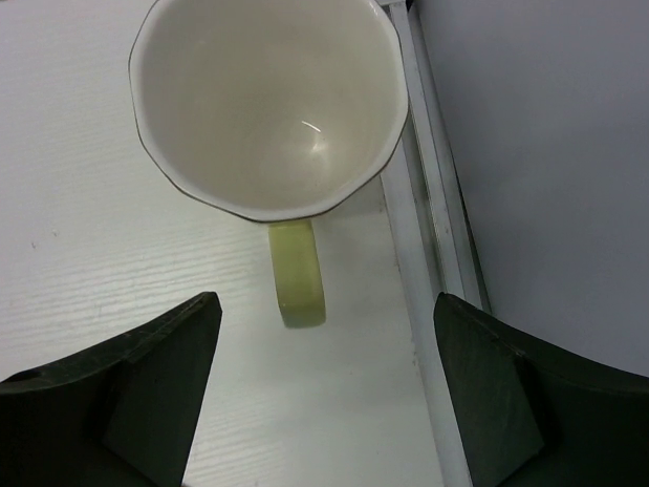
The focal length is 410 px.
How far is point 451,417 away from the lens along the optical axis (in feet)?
0.78

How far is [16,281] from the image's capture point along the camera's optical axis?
22.6 cm

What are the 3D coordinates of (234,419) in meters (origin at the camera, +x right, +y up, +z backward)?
(-0.050, -0.098, -0.229)

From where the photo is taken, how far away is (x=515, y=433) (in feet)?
0.27

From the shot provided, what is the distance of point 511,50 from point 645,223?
105 millimetres

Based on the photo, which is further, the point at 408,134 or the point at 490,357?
the point at 408,134

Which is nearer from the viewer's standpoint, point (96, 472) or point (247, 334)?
point (96, 472)

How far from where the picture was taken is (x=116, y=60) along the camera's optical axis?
0.764ft

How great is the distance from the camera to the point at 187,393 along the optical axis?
0.378 ft

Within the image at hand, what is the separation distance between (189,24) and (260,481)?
0.22 meters

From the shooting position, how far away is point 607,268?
16.6 centimetres

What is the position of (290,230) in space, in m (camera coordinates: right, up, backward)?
(-0.011, 0.004, -0.132)

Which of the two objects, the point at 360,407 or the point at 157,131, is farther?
the point at 360,407

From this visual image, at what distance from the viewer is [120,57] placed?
0.23m

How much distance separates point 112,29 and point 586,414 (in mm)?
278

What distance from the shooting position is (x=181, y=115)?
131mm

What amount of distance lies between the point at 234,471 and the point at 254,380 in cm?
5.2
